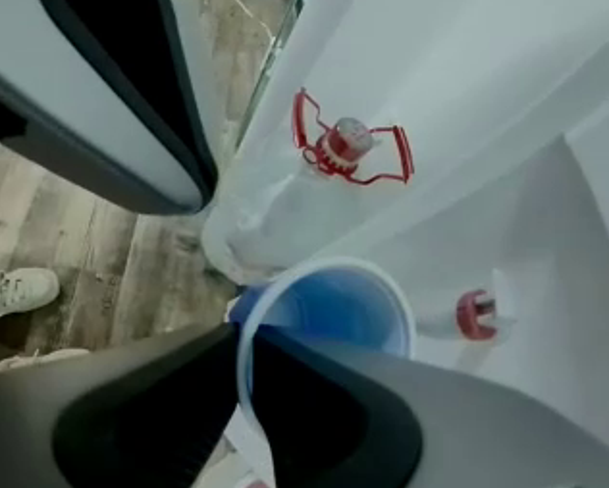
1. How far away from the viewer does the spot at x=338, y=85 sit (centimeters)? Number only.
60.6
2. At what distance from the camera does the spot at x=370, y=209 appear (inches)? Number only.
18.3
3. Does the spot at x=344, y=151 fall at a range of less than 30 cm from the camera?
no
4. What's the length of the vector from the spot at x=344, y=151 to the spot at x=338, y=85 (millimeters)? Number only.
312
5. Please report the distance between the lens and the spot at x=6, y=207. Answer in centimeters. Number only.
51.2
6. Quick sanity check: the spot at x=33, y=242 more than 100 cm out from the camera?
no
